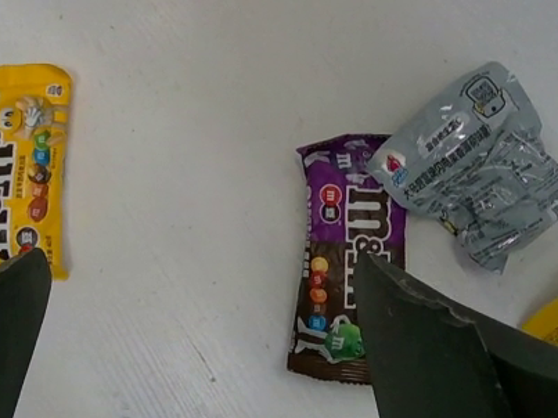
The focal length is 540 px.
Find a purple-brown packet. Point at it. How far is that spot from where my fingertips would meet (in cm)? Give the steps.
Where the fingertips would meet: pixel (200, 265), depth ≈ 14.9 cm
Purple-brown packet: pixel (341, 260), depth ≈ 28.1 cm
Forward = object depth − fingertip depth = 28.1 − 14.9 = 13.2 cm
Right of the fingertips ≈ 6.7 cm
Down from the fingertips ≈ 1.2 cm
Straight-line distance = √(forward² + right² + down²) = √(13.2² + 6.7² + 1.2²) = 14.9 cm
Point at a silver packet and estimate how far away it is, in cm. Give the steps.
Position in the image: (471, 161)
Edges: (425, 107), (540, 233)
Apparent size = √((540 − 425)² + (233 − 107)²) = 171 px
Physical size ≈ 8.4 cm
Distance = focal length × physical size / apparent size = 540 × 8.4 / 171 = 26.5 cm
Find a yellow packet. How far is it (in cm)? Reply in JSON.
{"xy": [17, 168], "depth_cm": 31.8}
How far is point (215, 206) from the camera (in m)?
0.314
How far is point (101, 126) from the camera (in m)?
0.335
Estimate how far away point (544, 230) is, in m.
0.272
